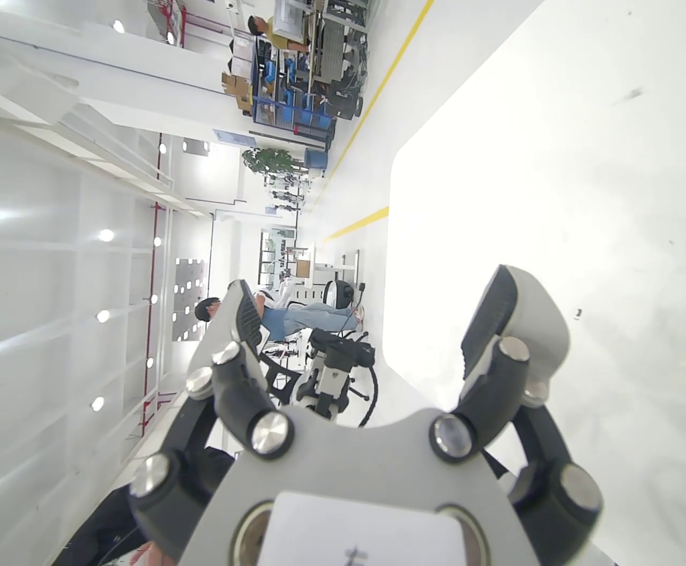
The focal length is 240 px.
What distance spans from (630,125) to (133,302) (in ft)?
24.680

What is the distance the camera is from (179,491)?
0.056 metres

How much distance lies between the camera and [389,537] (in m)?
0.042

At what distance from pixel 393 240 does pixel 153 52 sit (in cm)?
576.3

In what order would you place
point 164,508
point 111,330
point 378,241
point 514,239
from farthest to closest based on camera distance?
point 111,330 > point 378,241 > point 514,239 > point 164,508

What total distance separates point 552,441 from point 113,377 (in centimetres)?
704.3

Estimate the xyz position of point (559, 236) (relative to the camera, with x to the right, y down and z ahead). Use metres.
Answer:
(0.215, -0.031, 0.263)

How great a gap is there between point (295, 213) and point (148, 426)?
601.1 cm

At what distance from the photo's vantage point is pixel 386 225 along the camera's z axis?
7.567ft

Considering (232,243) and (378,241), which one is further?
(232,243)

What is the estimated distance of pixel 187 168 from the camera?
19.749ft

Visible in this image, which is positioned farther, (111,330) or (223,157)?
(223,157)

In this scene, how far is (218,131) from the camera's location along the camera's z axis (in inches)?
171.60

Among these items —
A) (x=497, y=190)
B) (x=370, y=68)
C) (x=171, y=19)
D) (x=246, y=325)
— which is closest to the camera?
(x=246, y=325)

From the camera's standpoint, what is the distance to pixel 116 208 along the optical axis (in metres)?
4.799

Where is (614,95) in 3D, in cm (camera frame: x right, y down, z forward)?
(23.7, -16.0, 22.5)

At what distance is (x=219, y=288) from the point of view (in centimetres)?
633.3

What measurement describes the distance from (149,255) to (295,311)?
5.533 meters

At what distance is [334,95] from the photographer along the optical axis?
10.942 ft

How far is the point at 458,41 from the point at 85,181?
606.0cm

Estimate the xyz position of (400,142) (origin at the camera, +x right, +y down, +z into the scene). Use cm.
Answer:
(33.0, -109.1, 213.3)

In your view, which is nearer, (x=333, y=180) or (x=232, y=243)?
(x=333, y=180)

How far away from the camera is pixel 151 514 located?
0.172ft
